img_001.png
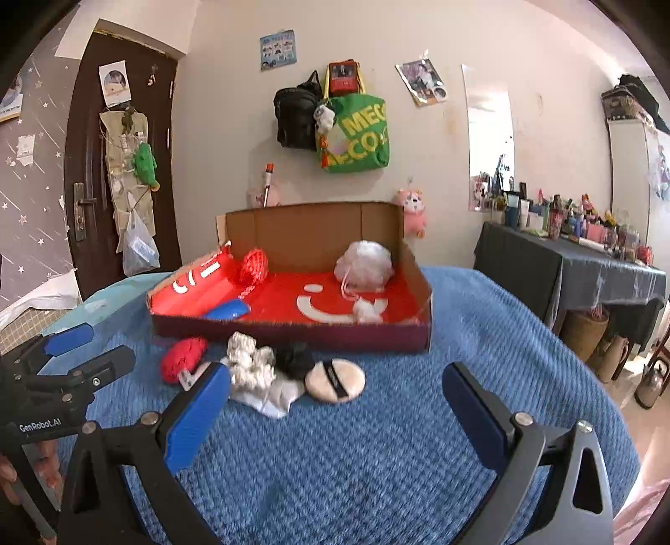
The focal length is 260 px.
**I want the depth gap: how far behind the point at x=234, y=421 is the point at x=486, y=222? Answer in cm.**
96.8 cm.

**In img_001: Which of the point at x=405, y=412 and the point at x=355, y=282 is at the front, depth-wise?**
The point at x=405, y=412.

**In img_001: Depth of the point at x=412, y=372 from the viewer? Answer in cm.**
23.2 cm.

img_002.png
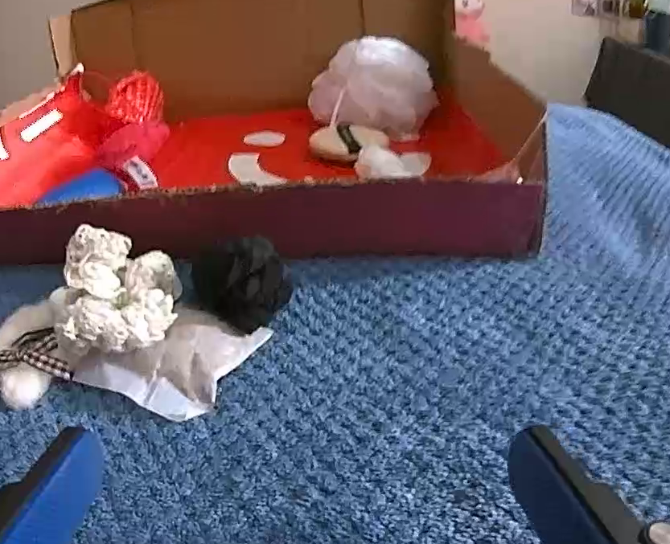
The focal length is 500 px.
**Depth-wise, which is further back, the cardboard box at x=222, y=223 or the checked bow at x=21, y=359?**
The cardboard box.

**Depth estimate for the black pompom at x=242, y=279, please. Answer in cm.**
17.3 cm.

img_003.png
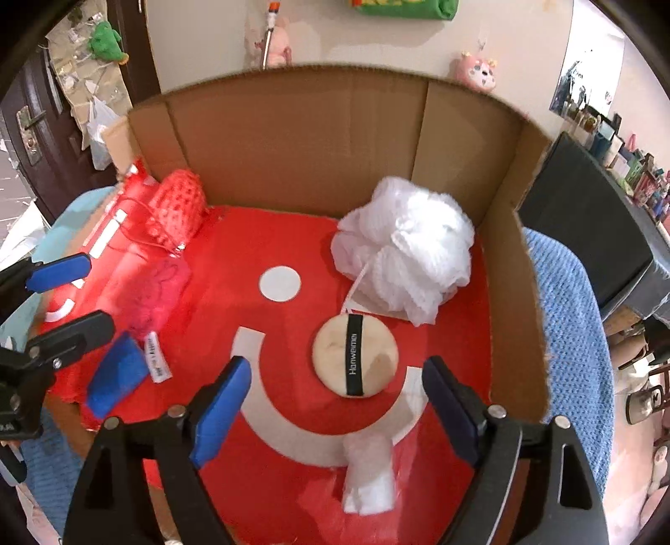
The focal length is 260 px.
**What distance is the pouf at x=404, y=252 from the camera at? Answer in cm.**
13.9 cm.

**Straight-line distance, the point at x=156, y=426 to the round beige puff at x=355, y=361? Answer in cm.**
11.2 cm.

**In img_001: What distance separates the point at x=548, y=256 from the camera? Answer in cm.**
64.2 cm.

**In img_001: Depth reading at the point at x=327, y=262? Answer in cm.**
49.3 cm.

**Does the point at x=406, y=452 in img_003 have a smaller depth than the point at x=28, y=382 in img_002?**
Yes.

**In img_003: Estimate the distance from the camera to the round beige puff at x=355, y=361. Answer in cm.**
14.7 cm.

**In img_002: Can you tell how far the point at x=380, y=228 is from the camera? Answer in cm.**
20.7 cm.

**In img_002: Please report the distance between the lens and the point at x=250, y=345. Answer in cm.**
17.2 cm.

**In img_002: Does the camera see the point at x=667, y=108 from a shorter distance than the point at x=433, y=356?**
No.

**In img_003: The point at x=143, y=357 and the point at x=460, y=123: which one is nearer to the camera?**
The point at x=460, y=123.

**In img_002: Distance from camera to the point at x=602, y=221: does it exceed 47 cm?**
No.

